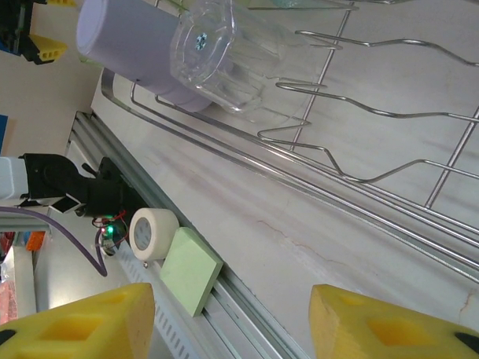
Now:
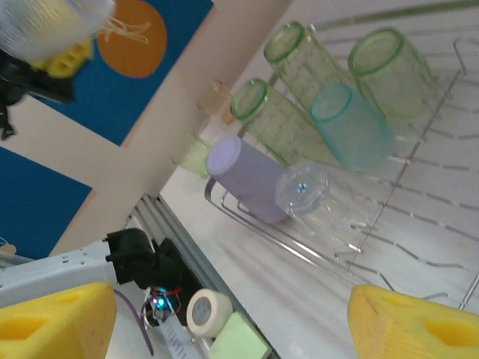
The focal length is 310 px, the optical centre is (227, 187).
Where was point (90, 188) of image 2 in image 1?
[6, 117]
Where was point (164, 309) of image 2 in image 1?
[114, 236]
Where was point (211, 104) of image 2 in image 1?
out of view
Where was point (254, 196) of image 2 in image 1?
[157, 76]
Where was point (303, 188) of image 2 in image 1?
[203, 41]
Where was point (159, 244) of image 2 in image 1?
[97, 167]
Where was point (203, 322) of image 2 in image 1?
[147, 245]
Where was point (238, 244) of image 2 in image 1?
[174, 148]
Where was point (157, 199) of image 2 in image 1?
[93, 114]
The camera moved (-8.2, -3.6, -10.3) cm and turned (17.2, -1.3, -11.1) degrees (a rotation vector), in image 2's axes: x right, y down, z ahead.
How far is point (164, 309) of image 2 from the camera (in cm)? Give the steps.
In image 1: (114, 236)
Lens distortion: small
Without the rotation = (114, 236) rotated by (-17.2, 1.3, 11.1) degrees = (95, 313)
Disparity in x = 95 - 164 = -69 px
Pixels from centre = 95 - 227 = -132 px
Depth = (focal length × move right - pixels from centre × move ahead) / disparity = (310 × (-8.2) - (-132) × (-10.3)) / (-69) = (-2542 - 1359.6) / (-69) = -3901.6 / (-69) = 56.5 cm
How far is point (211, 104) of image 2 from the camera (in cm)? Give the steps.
In image 1: out of view, so can't triangulate
Depth by eye ≈ 65.3 cm
